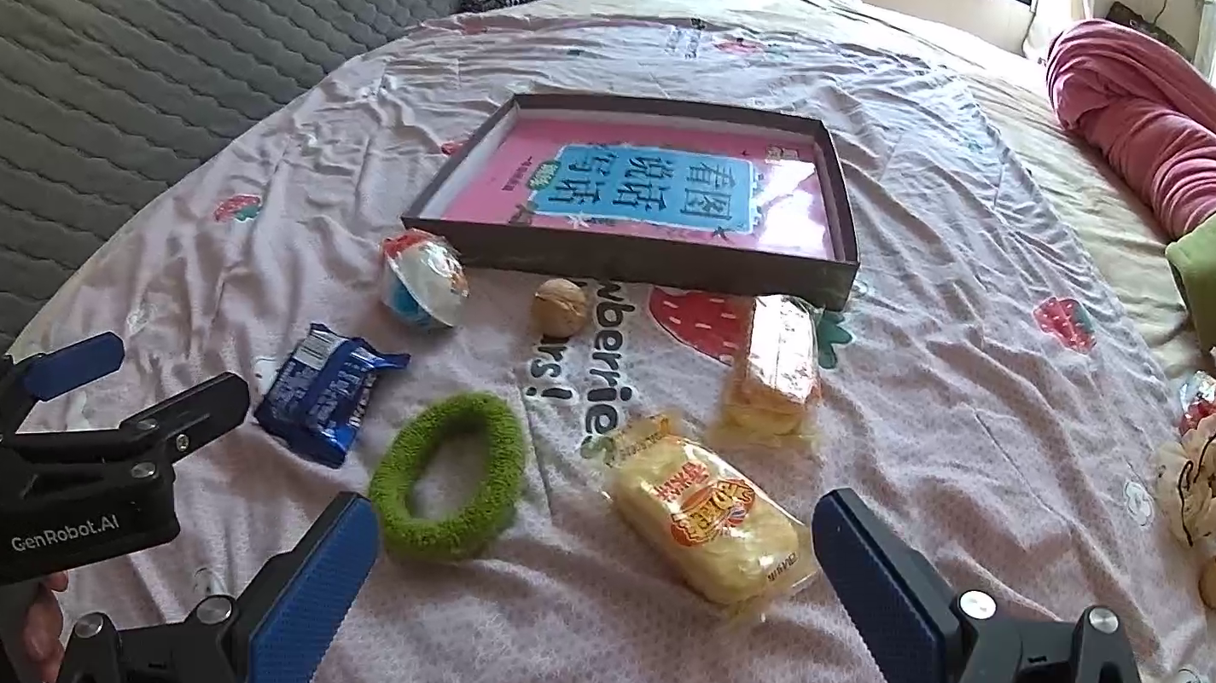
> If the gripper were lined up over the walnut but meant to reach the blue snack pack, which way should it shift in the image, left or right?
left
> Cropping away the upper part of the picture bit by bit, which of the red-white-blue egg-shaped packet near (426, 280) or the blue snack pack is the last to remain?
the blue snack pack
> Suppose the planner flips the frame vertically. Which side, left or right, holds the blue snack pack?
left
> Reading the picture as a north-up map, is the blue snack pack further south than the red-white-blue egg-shaped packet near (426, 280)?
yes
